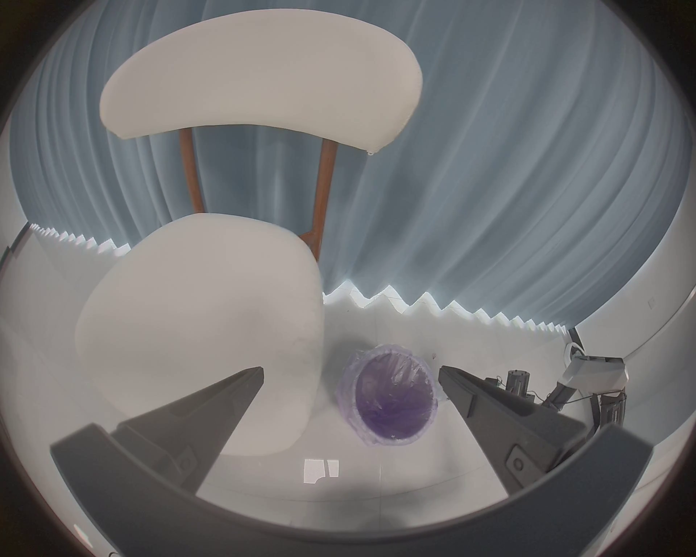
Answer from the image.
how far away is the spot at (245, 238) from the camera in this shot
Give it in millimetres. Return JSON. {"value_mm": 313}
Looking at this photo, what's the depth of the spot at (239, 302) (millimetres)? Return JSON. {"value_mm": 234}
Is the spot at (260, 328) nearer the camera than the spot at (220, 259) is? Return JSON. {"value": true}
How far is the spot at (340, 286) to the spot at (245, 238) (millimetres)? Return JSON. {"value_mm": 583}
